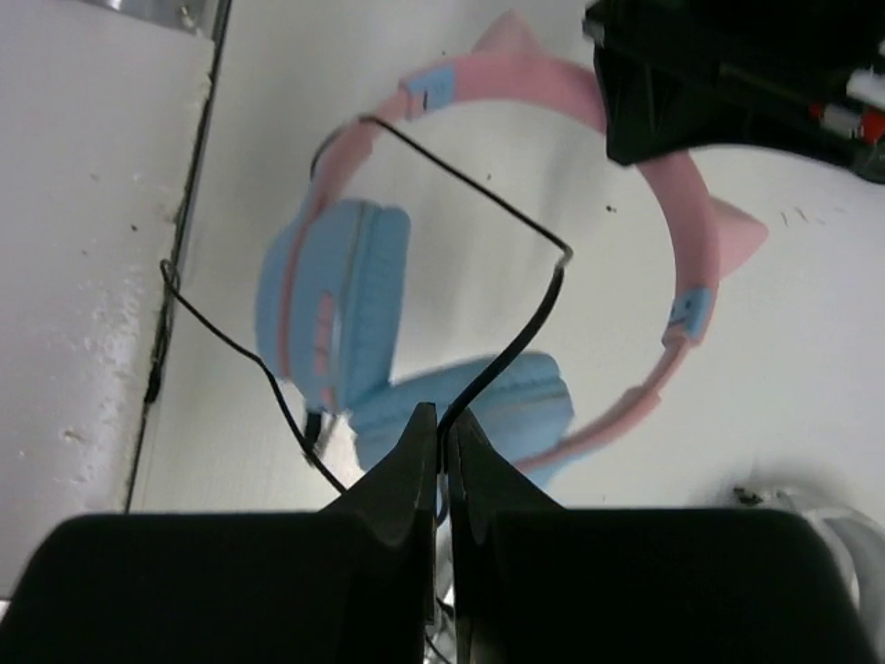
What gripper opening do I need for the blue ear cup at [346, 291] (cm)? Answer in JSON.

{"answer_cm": 6}

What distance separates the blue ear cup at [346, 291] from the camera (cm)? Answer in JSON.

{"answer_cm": 20}

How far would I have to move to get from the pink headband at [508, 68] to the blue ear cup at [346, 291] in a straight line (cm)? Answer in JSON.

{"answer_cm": 13}

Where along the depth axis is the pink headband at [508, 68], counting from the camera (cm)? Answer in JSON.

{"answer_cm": 25}

